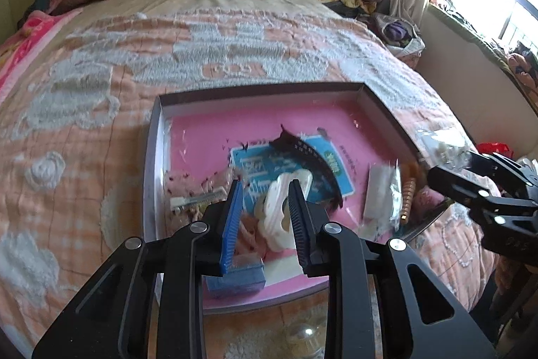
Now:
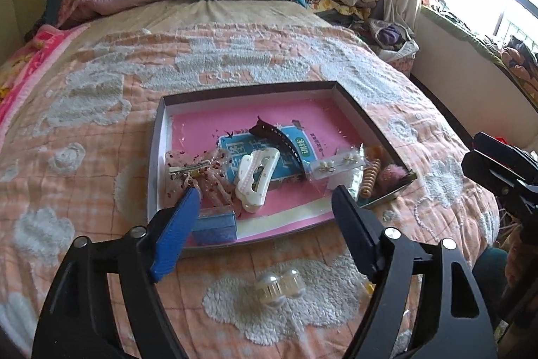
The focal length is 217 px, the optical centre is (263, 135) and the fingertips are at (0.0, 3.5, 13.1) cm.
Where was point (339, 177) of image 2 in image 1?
[376, 202]
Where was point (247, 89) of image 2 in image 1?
[264, 88]
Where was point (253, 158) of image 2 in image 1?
[281, 184]
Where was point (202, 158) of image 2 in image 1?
[212, 183]
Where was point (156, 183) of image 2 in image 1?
[154, 216]
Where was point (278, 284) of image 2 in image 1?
[314, 337]
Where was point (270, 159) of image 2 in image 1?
[301, 185]
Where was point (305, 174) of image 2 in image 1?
[339, 199]
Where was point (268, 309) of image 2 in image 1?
out of view
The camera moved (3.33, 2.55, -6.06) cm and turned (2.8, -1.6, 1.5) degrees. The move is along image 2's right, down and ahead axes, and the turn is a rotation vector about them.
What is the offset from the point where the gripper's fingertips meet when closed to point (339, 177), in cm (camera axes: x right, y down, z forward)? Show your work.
In image 1: (376, 202)
Lens distortion: too large to triangulate
Estimated depth ≈ 25.2 cm
Right of the camera ≈ 9.2 cm
Down from the camera ≈ 5.1 cm
From the fingertips = (right, down, depth) - fingertips = (9.2, 5.1, 25.2) - (0.0, 3.5, 13.1) = (9.2, 1.6, 12.1) cm
Would closing now pinch that exact spot? no
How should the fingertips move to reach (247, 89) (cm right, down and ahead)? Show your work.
In image 1: (264, 88)
Lens distortion: small
Corrected for the turn = (264, 88) rotated by (-2.8, 1.6, -1.5) degrees = (269, 99)
Parallax in x = 269 - 247 = 22 px
Pixels from centre = 269 - 263 = 6 px
Depth = (focal length * move right - pixels from centre * move ahead) / parallax = (217 * 3.33 - 6 * (-6.06)) / 22 = (722.61 - (-36.36)) / 22 = 758.97 / 22 = 34.5 cm
Right of the camera ≈ -2.7 cm
Down from the camera ≈ -7.4 cm
From the fingertips = (right, down, depth) - fingertips = (-2.7, -7.4, 34.5) - (0.0, 3.5, 13.1) = (-2.7, -10.9, 21.4) cm
Would closing now pinch that exact spot? no
